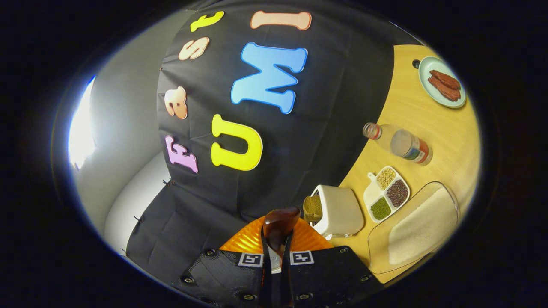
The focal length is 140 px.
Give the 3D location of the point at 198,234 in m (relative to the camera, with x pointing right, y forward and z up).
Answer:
(-0.719, 0.931, -0.821)

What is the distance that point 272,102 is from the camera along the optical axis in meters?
0.55

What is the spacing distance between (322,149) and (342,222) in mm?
389

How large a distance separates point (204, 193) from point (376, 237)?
40.71 inches

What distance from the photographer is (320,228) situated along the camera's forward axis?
359mm

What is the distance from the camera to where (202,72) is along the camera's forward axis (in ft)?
1.67

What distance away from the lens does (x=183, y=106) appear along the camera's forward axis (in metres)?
0.63

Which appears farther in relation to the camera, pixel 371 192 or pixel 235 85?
pixel 235 85

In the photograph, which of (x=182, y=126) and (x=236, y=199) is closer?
(x=182, y=126)

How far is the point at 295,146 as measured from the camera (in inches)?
24.91

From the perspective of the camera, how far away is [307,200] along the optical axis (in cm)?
45.6

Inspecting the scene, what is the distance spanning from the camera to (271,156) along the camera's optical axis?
68.4cm

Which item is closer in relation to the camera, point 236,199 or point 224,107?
point 224,107

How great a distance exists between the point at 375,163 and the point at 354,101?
11.69 inches

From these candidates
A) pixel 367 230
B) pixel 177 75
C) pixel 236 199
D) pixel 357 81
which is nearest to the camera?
pixel 367 230

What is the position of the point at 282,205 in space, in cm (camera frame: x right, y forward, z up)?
(4.7, 84.1, -36.3)

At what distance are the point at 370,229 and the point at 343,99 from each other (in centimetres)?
55.8

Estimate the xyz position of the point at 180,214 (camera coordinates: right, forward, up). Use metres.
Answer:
(-0.867, 0.937, -0.603)

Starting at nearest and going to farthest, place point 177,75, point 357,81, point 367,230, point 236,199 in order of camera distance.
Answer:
point 367,230 < point 357,81 < point 177,75 < point 236,199

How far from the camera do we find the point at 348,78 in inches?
16.39

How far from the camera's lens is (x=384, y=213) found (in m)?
0.27

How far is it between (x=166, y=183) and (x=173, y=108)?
77.9 cm

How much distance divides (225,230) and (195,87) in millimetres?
1134
